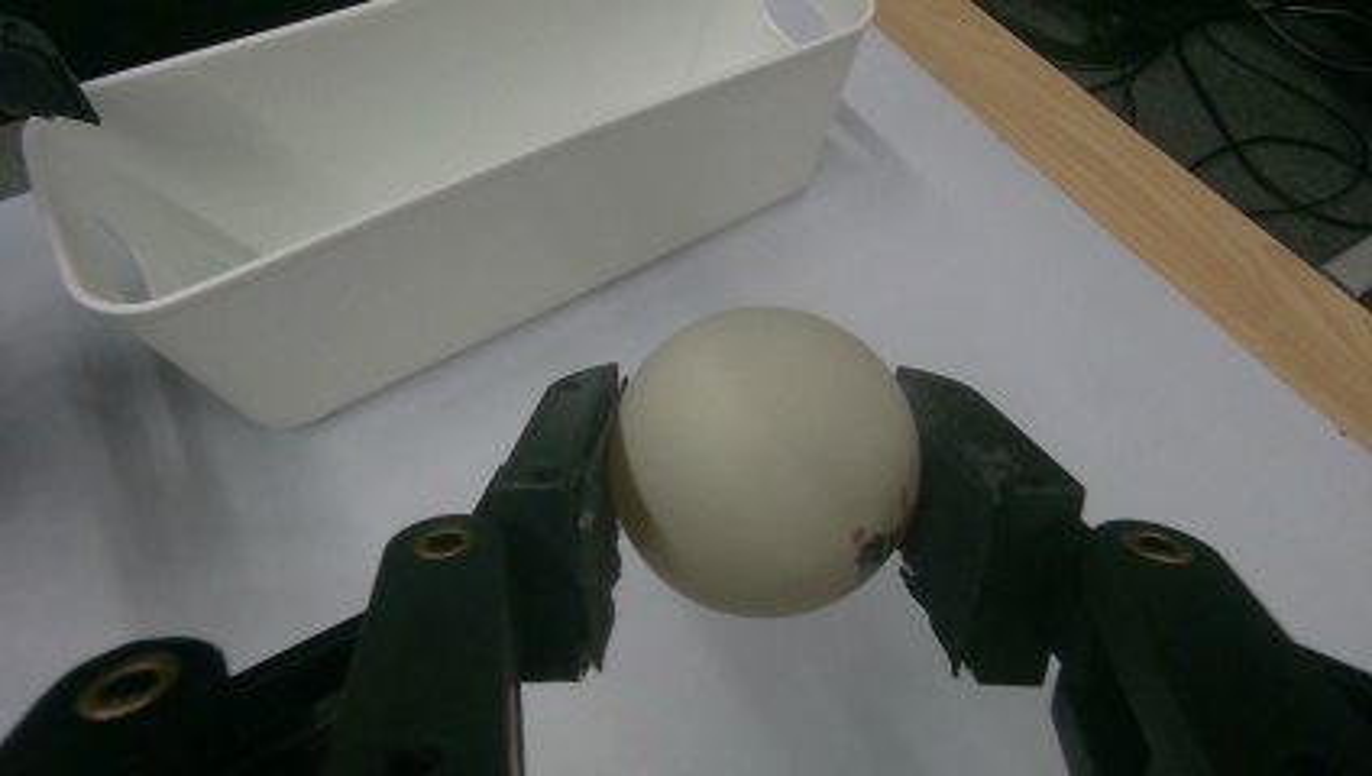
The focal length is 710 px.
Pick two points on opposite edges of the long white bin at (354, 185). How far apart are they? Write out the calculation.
Actual size ≈ 26.1 cm
Edges: (70, 288), (848, 66)
Size in pixels = sqrt((848 - 70)^2 + (288 - 66)^2) = 809 px
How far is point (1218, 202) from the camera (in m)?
0.383
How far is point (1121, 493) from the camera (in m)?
0.277
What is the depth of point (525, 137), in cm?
33.1
